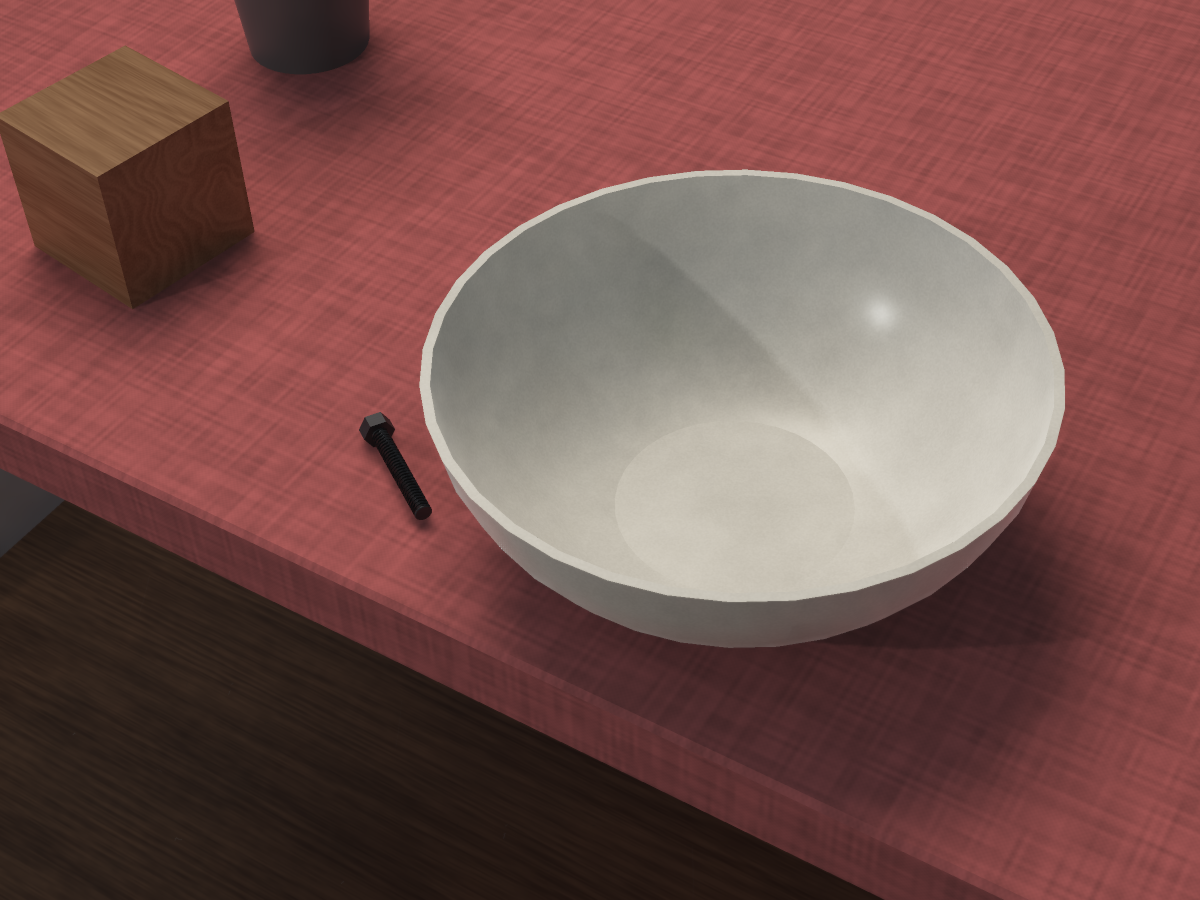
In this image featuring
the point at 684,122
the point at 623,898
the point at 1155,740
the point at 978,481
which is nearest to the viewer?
the point at 1155,740

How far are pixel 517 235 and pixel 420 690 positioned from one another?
0.850 meters

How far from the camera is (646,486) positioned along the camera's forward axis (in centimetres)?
57.5

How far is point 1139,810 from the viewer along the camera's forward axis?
489mm

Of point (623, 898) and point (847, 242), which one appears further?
point (623, 898)

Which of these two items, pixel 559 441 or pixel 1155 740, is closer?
pixel 1155 740

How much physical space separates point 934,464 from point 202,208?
277 millimetres

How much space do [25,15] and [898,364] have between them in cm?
43.6

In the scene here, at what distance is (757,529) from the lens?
1.840 feet

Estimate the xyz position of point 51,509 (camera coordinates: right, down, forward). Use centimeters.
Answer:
(-45.6, 5.0, 151.9)

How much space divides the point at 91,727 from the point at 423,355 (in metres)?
0.921

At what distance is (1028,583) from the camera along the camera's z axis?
21.56 inches

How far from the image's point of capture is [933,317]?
578 mm

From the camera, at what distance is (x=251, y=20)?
0.743 m

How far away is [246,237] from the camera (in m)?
0.679

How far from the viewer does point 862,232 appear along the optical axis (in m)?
0.588

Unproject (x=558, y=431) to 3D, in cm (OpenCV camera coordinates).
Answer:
(-1.3, -0.6, 58.0)
